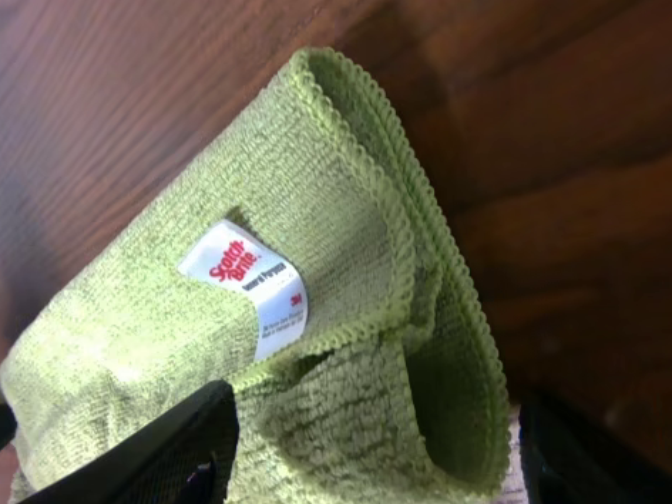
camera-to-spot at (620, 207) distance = 7.8 cm
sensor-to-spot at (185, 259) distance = 12.8 cm
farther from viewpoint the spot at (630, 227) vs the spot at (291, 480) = The spot at (291, 480)
